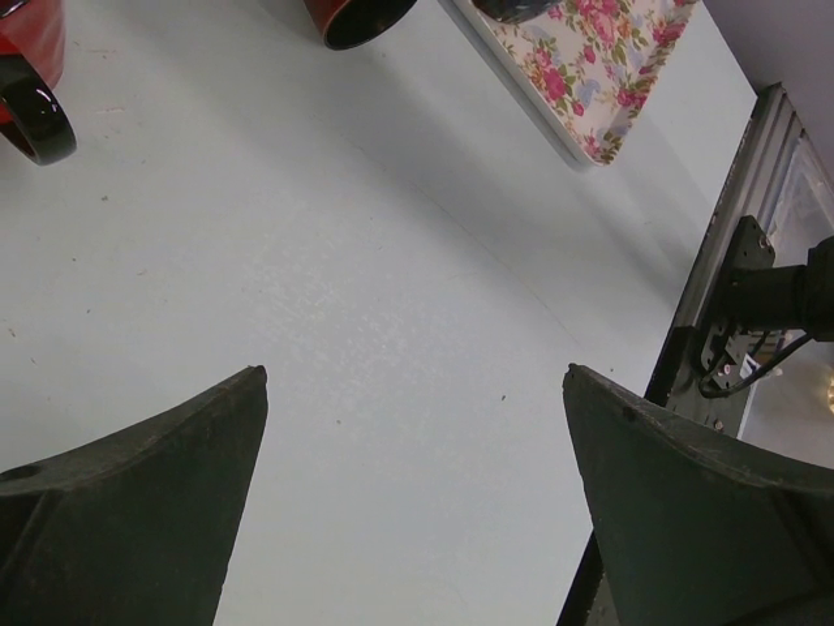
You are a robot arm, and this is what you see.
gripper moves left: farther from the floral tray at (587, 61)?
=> yes
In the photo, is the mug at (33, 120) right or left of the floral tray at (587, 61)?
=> left
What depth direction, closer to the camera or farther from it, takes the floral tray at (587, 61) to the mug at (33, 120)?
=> closer
